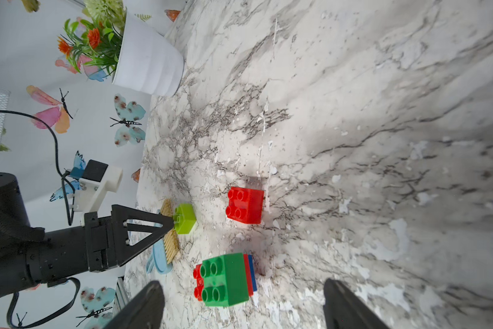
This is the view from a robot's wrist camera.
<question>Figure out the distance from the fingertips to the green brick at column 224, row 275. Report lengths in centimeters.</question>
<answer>About 5.5 centimeters</answer>
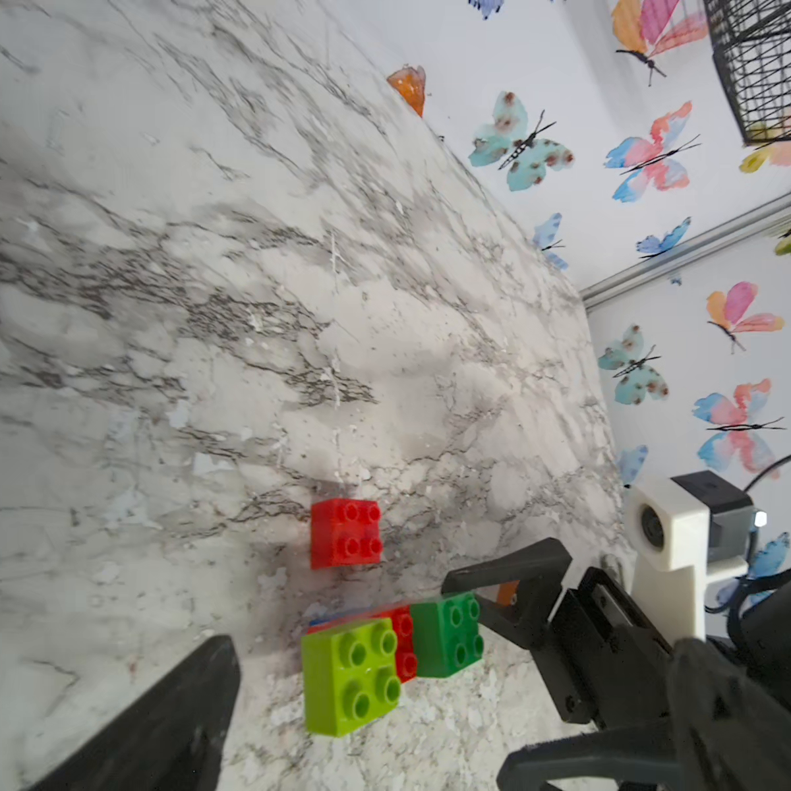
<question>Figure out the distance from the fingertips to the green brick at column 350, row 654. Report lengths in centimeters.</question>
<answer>About 8.7 centimeters</answer>
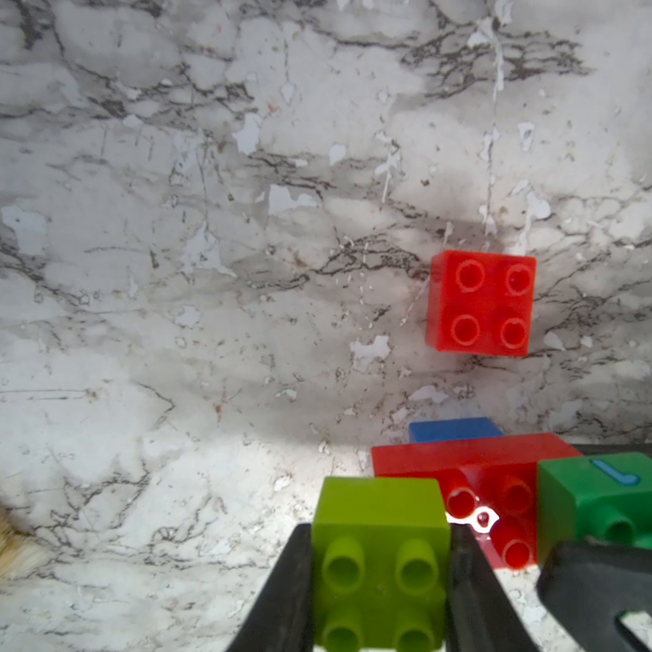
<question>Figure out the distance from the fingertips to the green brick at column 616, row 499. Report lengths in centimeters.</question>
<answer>About 6.0 centimeters</answer>
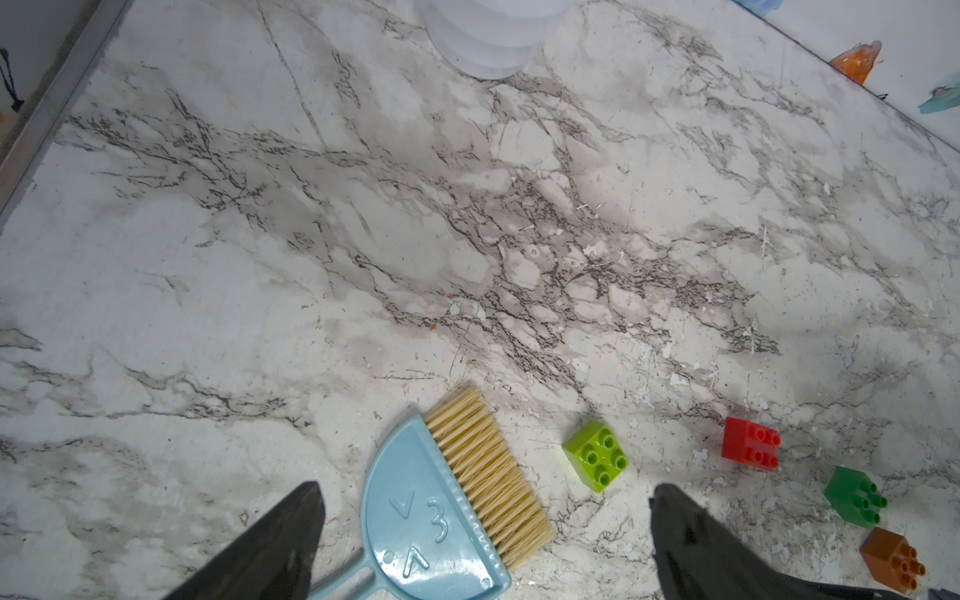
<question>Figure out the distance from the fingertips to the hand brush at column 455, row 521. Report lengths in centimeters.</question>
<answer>About 14.7 centimeters</answer>
